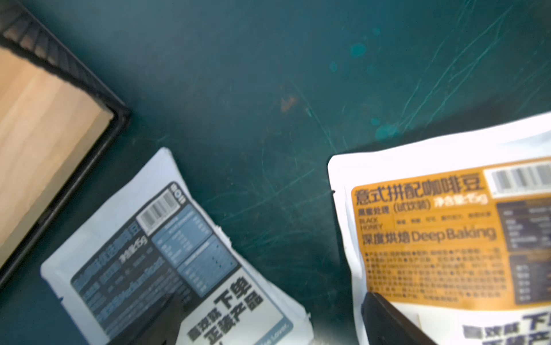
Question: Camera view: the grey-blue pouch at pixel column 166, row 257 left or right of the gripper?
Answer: left

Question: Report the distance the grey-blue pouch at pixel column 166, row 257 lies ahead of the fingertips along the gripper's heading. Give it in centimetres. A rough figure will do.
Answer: 1

